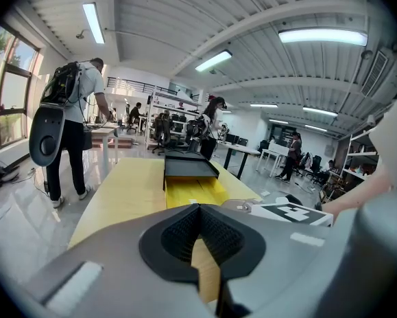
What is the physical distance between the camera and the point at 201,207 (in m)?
0.096

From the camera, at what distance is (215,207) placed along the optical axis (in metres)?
0.096

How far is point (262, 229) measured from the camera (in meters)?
0.056

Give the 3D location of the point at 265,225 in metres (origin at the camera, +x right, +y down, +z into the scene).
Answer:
(0.047, 0.048, 0.060)

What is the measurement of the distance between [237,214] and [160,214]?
6.6 centimetres

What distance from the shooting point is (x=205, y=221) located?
0.092 m

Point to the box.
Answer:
(188, 166)

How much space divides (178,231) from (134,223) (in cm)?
3.3

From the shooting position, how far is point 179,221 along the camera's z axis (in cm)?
7.4

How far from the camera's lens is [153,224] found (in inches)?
2.52

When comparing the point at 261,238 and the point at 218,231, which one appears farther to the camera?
the point at 218,231

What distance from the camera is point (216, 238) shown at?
0.252 ft

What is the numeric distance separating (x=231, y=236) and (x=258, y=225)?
0.021 m

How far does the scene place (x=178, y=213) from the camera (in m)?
0.082

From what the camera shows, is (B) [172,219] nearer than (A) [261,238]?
No

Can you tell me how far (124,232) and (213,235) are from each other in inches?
2.82

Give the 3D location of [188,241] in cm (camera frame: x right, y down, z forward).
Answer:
(-1.0, 7.9, 8.4)
